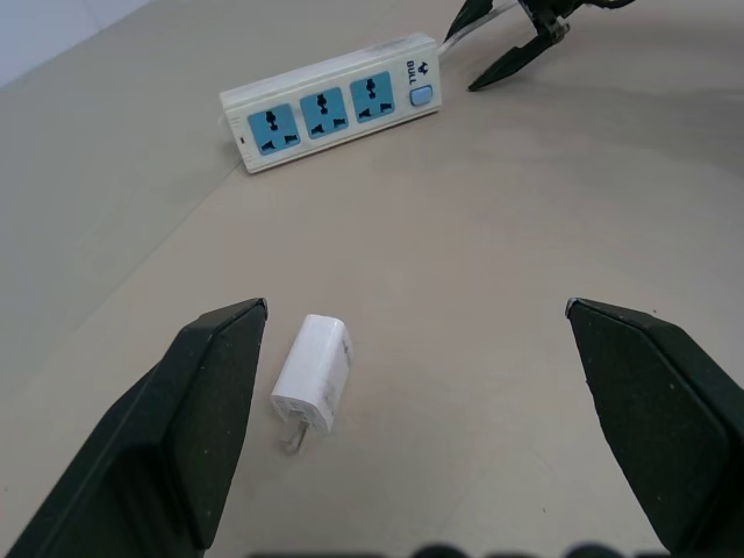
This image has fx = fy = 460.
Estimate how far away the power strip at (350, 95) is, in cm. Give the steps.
Actual size ≈ 16.4 cm
Opposite edges: (234, 134), (437, 66)
Size in the image = sqrt((437 - 234)^2 + (134 - 66)^2) = 214 px
Distance from the camera = focal length * actual size / size in the image = 460 * 16.4 / 214 = 35.3 cm
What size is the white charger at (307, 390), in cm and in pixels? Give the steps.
Actual size ≈ 6.6 cm
Opposite edges: (289, 449), (330, 317)
Size in the image = sqrt((330 - 289)^2 + (449 - 317)^2) = 138 px
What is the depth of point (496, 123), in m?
0.36
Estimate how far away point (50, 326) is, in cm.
28.9
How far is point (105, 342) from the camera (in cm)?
27.4
